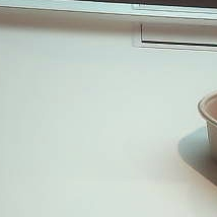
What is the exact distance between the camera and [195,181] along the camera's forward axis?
0.382 metres

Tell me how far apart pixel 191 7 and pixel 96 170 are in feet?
1.570

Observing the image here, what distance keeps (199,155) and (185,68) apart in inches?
8.25

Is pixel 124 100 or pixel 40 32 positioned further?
pixel 40 32

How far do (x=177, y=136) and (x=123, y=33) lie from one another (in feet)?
1.009

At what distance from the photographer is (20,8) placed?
81.3 cm

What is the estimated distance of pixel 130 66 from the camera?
0.601 meters

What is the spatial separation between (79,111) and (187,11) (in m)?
0.398

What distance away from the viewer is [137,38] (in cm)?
70.0

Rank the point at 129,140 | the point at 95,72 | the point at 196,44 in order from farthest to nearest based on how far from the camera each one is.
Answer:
the point at 196,44 > the point at 95,72 > the point at 129,140

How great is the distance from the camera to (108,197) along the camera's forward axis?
1.189 ft

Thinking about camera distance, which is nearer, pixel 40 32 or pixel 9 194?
pixel 9 194

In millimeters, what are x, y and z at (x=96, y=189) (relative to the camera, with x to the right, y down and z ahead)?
(-10, 66, 372)

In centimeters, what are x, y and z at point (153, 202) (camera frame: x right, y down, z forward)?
(3.5, 7.4, 35.7)

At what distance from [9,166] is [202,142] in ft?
0.592

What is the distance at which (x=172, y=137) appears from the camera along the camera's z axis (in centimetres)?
44.5

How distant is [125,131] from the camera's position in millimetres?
453

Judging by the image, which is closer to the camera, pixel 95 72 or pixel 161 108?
pixel 161 108

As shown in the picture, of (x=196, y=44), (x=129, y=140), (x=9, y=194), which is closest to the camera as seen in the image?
(x=9, y=194)

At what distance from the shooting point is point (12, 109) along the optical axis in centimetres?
48.7

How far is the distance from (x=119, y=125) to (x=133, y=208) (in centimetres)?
13.0

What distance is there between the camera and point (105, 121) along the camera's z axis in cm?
47.2

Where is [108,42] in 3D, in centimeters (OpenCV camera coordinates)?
(0.0, -9.7, 68.1)
